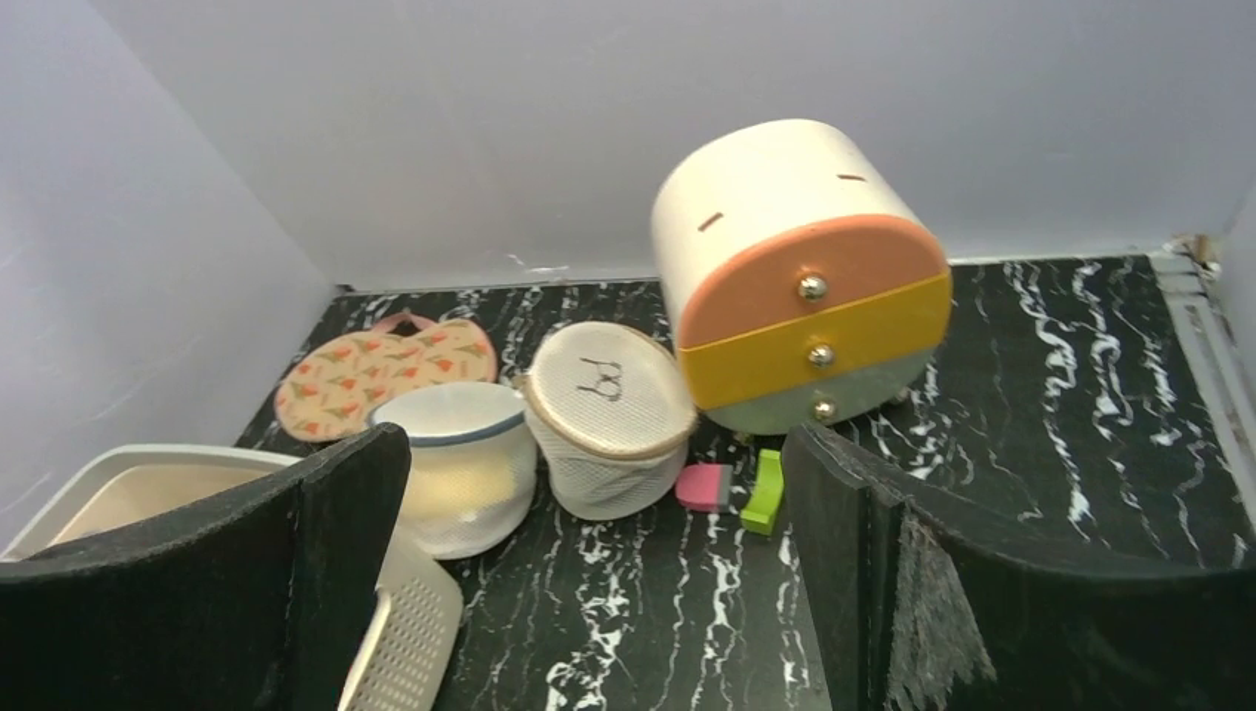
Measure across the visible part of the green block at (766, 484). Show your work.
Actual span ≈ 7.9 cm
Endpoints: (754, 532), (775, 452)
Span in the image = √((775 − 754)² + (532 − 452)²) = 83 px
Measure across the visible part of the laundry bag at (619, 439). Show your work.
Actual span ≈ 18.6 cm
Endpoints: (577, 324), (644, 506)
Span in the image = √((644 − 577)² + (506 − 324)²) = 194 px
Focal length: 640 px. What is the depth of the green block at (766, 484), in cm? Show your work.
Depth = focal length × actual span / span in the image = 640 × 7.9 / 83 = 60.9 cm
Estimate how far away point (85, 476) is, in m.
0.612
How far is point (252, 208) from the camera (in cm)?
94.0
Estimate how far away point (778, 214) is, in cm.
47.4
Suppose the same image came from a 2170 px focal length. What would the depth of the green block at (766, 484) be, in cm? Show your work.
Depth = focal length × actual span / span in the image = 2170 × 7.9 / 83 = 206.5 cm
